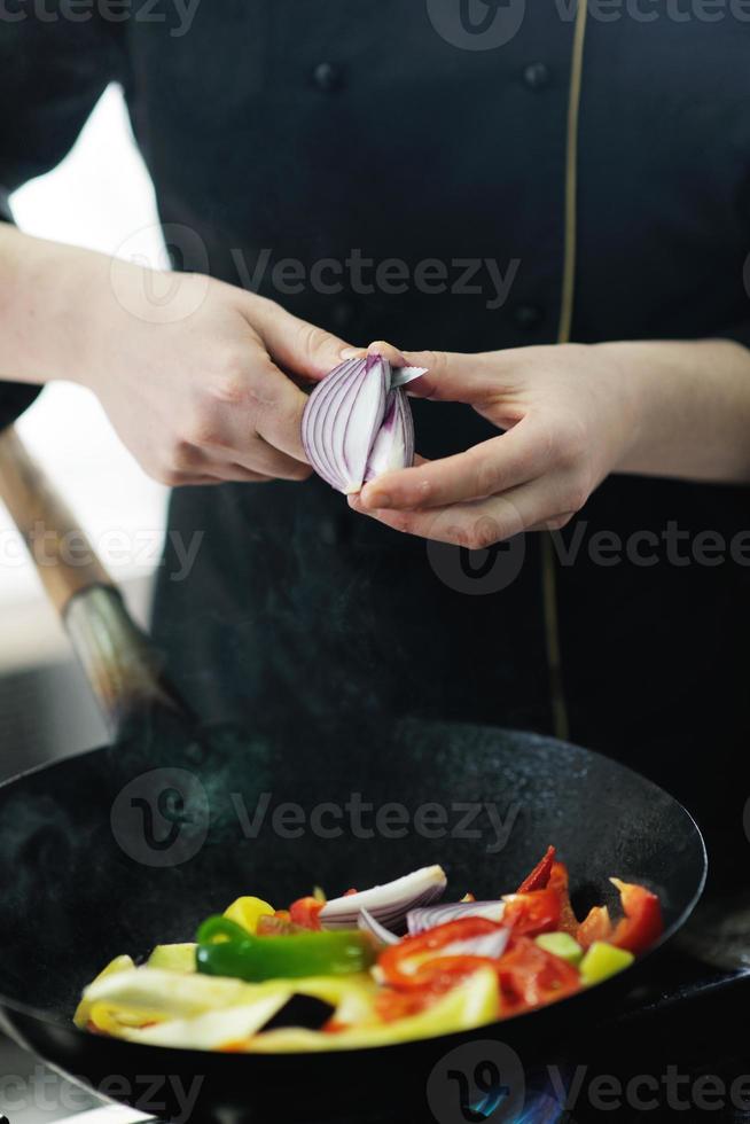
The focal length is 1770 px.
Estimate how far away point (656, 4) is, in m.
1.172
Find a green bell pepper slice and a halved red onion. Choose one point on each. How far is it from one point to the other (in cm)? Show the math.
Green bell pepper slice: at (279, 953), depth ≈ 85.1 cm
Halved red onion: at (359, 422), depth ≈ 89.2 cm
Difference in the image plane ≈ 26.2 cm
Depth difference = 89.2 − 85.1 = 4.1 cm
Total distance = √(difference in the image plane² + depth difference²) = √(26.2² + 4.1²) = 26.5 cm
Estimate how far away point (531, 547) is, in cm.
125.1
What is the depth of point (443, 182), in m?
1.189
